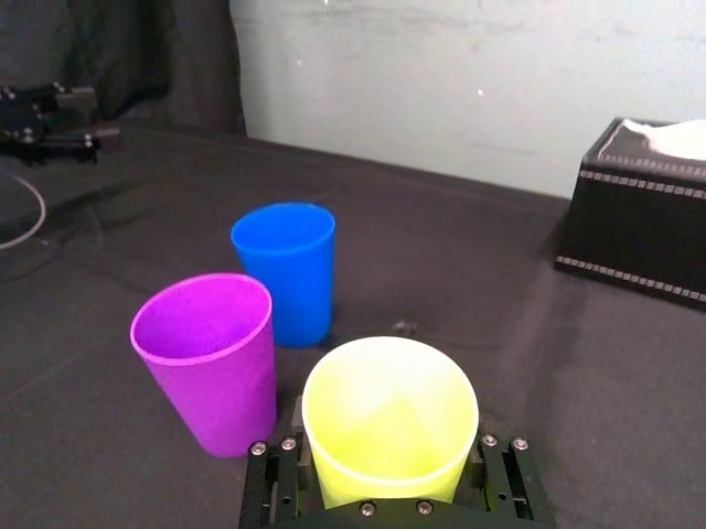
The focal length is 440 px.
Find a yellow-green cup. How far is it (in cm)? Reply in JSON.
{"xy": [389, 418], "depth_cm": 17.9}
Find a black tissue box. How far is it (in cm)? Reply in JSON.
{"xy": [645, 211], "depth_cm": 29.8}
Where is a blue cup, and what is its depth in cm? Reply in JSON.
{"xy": [285, 269], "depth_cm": 24.8}
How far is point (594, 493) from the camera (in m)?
0.206
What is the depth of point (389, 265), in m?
0.378
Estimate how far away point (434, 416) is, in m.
0.171
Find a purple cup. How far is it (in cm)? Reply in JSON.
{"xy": [211, 357], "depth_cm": 17.6}
